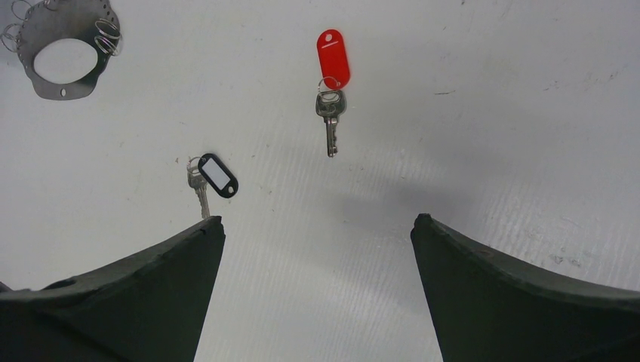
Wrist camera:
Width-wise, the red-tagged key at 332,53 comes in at 0.021 metres.
